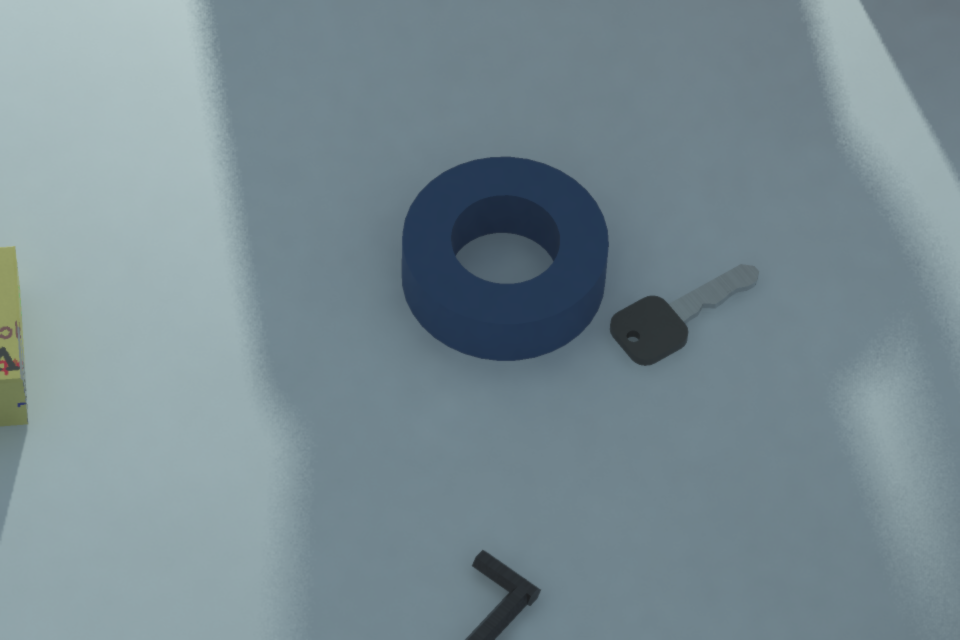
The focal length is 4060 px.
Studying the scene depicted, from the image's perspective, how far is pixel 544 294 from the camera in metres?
1.178

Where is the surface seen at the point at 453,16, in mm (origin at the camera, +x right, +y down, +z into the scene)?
(-8, -94, 1260)

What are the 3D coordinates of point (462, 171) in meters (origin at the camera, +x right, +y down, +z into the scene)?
(-0.005, -0.044, 1.202)

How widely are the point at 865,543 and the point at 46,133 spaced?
0.279 metres

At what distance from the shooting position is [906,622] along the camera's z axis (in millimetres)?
1140

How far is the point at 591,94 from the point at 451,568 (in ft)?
0.575

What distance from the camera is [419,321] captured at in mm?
1193

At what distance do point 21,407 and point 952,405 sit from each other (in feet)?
0.884

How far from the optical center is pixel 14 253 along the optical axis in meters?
1.175

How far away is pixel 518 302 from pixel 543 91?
0.095 m

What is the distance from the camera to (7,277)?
3.839ft

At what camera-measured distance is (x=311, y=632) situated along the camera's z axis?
3.717ft

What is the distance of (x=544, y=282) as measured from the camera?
1.180 meters

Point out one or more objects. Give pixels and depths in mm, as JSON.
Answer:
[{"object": "key", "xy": [671, 319], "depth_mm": 1193}]

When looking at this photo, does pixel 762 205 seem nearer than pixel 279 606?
No

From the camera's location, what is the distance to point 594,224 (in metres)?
1.192
